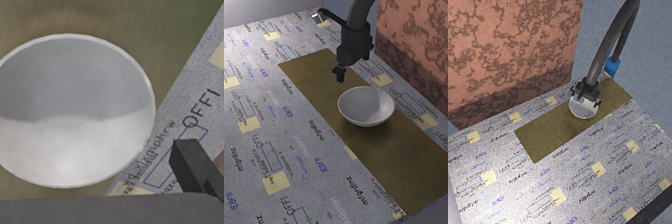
A string stretched from the bowl at (66, 110) to pixel (43, 137) would measure 3.9 cm.
The range from the camera to the bowl at (66, 110) is 28.1 cm.
The camera sees pixel (44, 106) at a depth of 27.4 cm.
The estimated depth of pixel (43, 137) from the camera is 28.7 cm.
